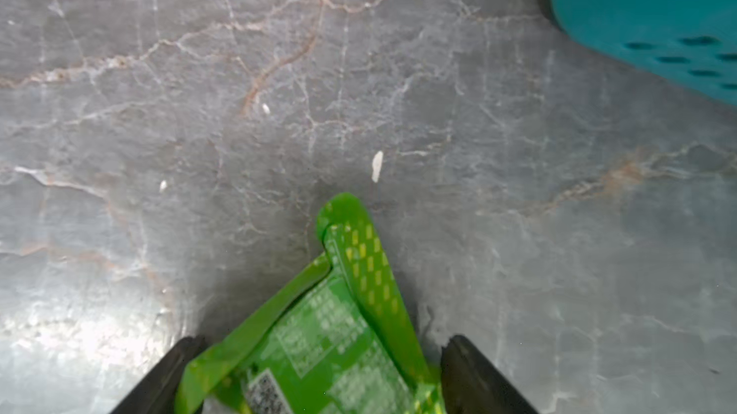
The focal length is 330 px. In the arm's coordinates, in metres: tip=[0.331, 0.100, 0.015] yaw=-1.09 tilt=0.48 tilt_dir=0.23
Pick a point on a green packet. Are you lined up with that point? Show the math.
Green packet: pixel (321, 368)
Spot straight below the gripper: (325, 352)
Gap right in the picture ≈ -0.002 m
Gap up in the picture ≈ 0.002 m
Picture right, in the arm's axes = (cos(yaw), sin(yaw)) = (cos(-1.09), sin(-1.09)) = (0.462, -0.887)
Picture up, in the arm's axes = (-sin(yaw), cos(yaw)) = (0.887, 0.462)
Move = gap right · picture right + gap up · picture up = -0.002 · (0.462, -0.887) + 0.002 · (0.887, 0.462) = (0.001, 0.003) m
Target = tip + move = (0.331, 0.100) + (0.001, 0.003) = (0.332, 0.103) m
Distance to move = √(0.001² + 0.003²) = 0.003 m
Lined up (within 0.02 m)? 0.003 < 0.02, so yes
